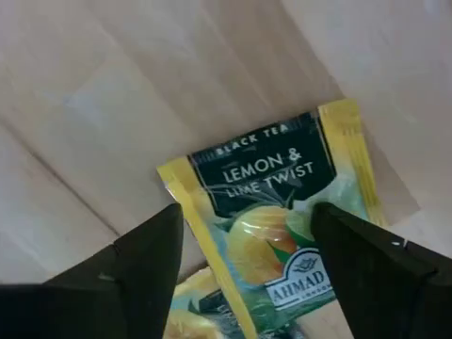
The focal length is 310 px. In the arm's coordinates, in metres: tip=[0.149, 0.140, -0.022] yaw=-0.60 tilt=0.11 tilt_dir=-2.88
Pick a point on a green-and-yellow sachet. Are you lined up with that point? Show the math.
Green-and-yellow sachet: pixel (281, 231)
Spot straight below the gripper: (257, 220)
Offset right in the picture ≈ 0.008 m
Offset up in the picture ≈ -0.003 m
Picture right, in the arm's axes = (cos(yaw), sin(yaw)) = (cos(-0.60), sin(-0.60)) = (0.825, -0.565)
Picture up, in the arm's axes = (-sin(yaw), cos(yaw)) = (0.565, 0.825)
Move = offset right * picture right + offset up * picture up = 0.008 * (0.825, -0.565) + (-0.003) * (0.565, 0.825) = (0.005, -0.007) m
New position = tip + move = (0.149, 0.140) + (0.005, -0.007) = (0.154, 0.133) m
Distance to move = sqrt(0.005^2 + (-0.007)^2) = 0.009 m
Lined up (within 0.02 m)? 0.009 < 0.02, so yes
